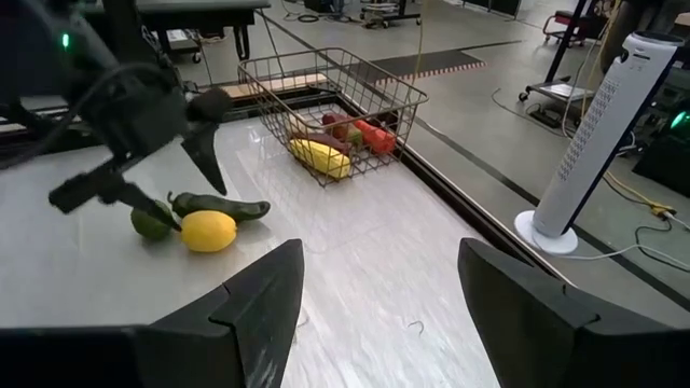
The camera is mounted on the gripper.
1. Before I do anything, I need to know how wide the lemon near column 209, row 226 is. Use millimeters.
61 millimeters.
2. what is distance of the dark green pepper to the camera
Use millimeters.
458 millimeters.
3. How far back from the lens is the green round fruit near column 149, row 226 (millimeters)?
435 millimeters.
